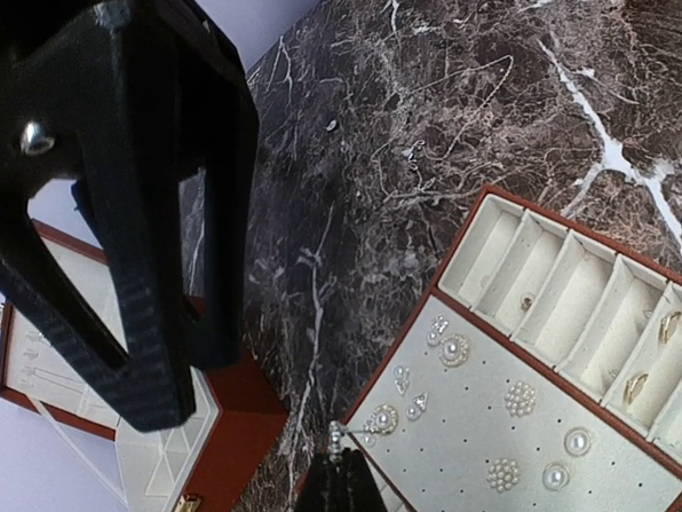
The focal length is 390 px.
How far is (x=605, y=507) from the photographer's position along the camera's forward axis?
0.332 feet

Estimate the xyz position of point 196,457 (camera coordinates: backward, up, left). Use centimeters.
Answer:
(-24.7, -14.7, 10.5)

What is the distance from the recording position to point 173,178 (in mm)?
64

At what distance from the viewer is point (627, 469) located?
0.102m

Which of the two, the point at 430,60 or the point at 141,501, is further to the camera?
the point at 141,501

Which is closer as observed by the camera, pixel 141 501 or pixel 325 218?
pixel 325 218

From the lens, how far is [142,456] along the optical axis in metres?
0.394

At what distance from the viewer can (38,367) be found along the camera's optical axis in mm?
350

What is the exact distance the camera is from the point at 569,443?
0.121 m

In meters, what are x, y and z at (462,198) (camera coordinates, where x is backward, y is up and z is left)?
(-0.221, 0.033, -0.071)

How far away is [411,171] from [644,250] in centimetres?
15.7

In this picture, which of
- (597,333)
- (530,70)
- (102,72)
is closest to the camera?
(102,72)

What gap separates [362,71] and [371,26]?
0.209 ft

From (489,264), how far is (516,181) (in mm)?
51

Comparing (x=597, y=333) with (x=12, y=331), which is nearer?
(x=597, y=333)

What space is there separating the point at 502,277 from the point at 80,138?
0.559 feet

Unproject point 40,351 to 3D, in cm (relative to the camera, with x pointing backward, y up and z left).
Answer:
(-34.7, -10.8, 34.1)

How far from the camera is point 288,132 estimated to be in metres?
0.401

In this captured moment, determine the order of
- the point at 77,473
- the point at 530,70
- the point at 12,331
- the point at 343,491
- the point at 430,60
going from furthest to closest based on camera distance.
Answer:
the point at 77,473, the point at 12,331, the point at 430,60, the point at 530,70, the point at 343,491

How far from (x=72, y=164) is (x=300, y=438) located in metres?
0.245

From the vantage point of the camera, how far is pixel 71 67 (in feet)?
0.148

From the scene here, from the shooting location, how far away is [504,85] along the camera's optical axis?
21.9 cm

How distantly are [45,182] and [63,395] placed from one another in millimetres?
448
